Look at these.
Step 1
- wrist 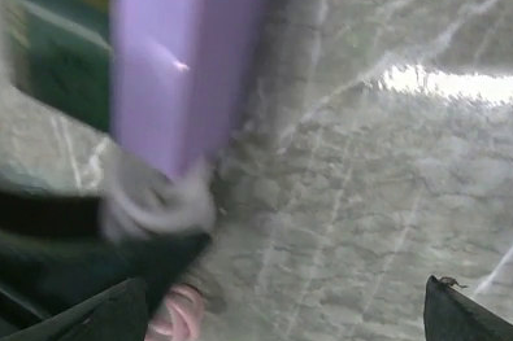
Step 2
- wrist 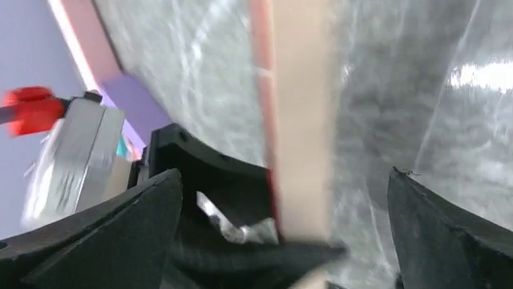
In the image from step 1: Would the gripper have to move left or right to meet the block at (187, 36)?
Hmm, left.
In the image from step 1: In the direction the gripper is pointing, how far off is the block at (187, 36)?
75 mm or so.
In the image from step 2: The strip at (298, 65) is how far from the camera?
It's about 167 mm away.
